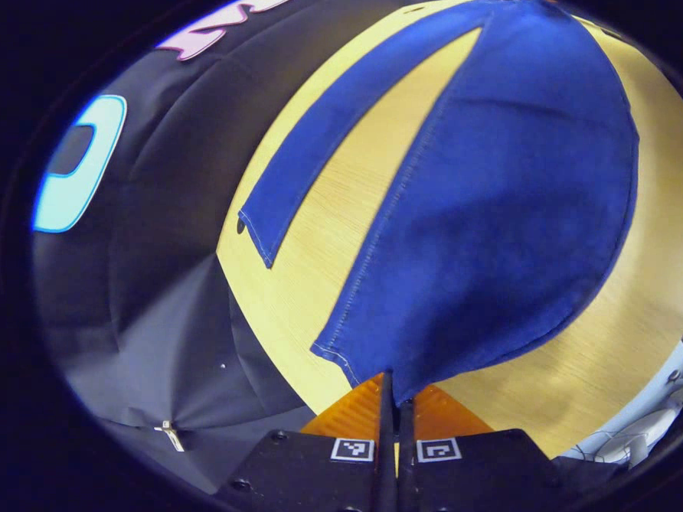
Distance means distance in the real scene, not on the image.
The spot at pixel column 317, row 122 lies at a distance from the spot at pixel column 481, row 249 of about 335 millimetres.
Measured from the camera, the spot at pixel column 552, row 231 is 108 millimetres away.
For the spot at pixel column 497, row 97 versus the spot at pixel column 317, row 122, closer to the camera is the spot at pixel column 497, row 97.
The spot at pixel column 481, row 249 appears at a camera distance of 143 millimetres.
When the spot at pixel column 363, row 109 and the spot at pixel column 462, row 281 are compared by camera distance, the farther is the spot at pixel column 363, row 109.
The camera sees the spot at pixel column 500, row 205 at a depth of 138 millimetres.
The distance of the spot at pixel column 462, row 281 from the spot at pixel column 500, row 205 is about 66 millimetres.
